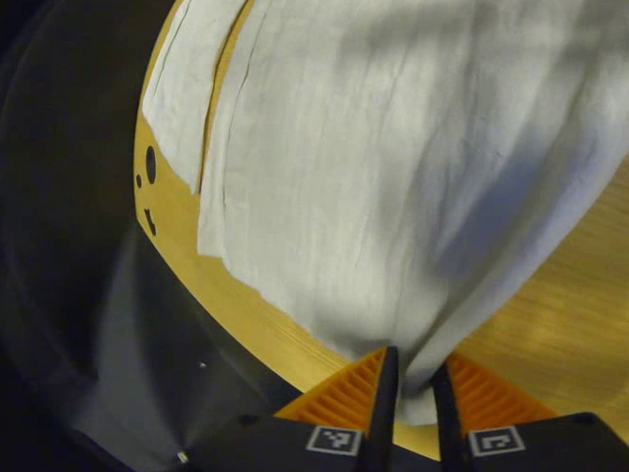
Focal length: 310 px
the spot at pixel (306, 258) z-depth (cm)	16.2
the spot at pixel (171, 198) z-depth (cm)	31.4
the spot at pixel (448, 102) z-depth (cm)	8.8
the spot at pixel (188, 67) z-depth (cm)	23.2
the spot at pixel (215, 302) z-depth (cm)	29.9
